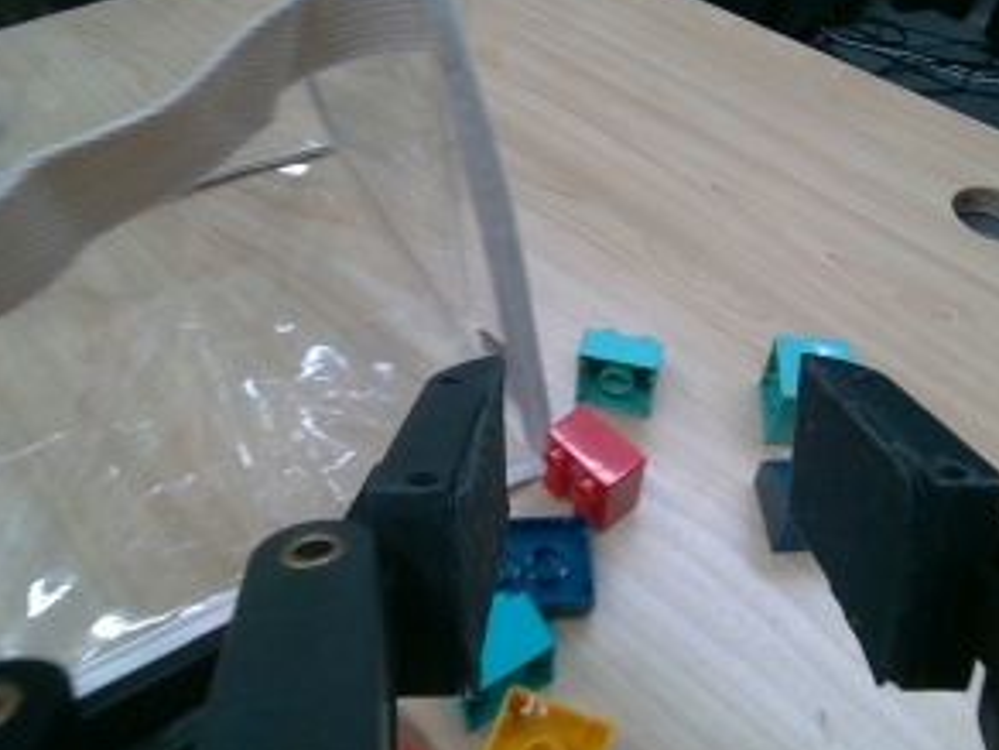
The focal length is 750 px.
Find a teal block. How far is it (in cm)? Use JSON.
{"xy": [620, 357], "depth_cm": 28.3}
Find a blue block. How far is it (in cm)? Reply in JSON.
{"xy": [545, 573], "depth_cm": 24.7}
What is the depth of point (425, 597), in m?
0.07
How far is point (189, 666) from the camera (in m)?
0.06
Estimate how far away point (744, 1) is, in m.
1.63
